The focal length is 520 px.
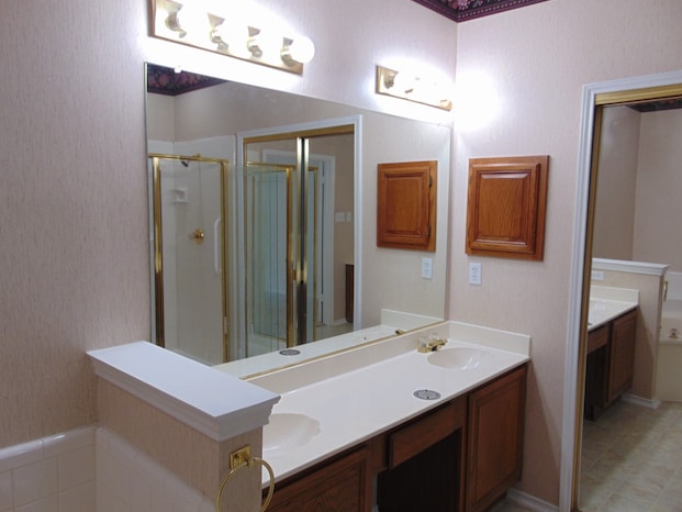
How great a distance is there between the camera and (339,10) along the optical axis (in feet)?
6.95

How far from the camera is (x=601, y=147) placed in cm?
238

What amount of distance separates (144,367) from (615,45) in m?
2.24

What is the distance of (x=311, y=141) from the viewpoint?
209 centimetres

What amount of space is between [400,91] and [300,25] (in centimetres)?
66

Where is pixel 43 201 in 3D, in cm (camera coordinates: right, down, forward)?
(-78, -14, 138)

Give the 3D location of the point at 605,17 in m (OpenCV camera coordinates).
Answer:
(1.13, -1.02, 2.25)

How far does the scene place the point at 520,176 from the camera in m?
2.53

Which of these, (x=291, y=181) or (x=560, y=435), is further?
(x=560, y=435)

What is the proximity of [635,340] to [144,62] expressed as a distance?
251 centimetres

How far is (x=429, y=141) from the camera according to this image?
2665 mm

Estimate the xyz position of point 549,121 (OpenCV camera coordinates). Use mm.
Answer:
(975, -628, 2447)

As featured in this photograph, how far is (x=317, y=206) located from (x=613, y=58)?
4.66 ft

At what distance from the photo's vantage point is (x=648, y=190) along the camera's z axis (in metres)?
2.49

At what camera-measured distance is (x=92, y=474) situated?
1.49m

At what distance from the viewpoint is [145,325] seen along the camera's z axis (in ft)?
5.31

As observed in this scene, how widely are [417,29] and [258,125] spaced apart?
3.59 feet

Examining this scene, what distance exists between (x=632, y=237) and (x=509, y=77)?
984 millimetres

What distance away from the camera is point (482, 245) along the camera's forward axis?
2.68 metres

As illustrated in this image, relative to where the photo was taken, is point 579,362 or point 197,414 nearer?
point 197,414

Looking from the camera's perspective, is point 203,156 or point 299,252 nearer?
point 203,156

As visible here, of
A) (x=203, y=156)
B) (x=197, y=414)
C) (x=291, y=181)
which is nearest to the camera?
(x=197, y=414)

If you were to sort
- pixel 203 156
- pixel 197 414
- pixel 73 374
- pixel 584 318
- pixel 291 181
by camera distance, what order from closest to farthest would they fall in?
pixel 197 414 → pixel 73 374 → pixel 203 156 → pixel 291 181 → pixel 584 318
